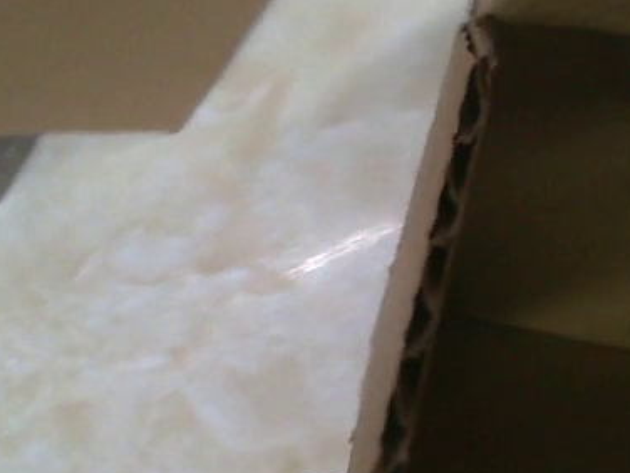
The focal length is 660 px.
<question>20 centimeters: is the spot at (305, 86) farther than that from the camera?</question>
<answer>yes</answer>
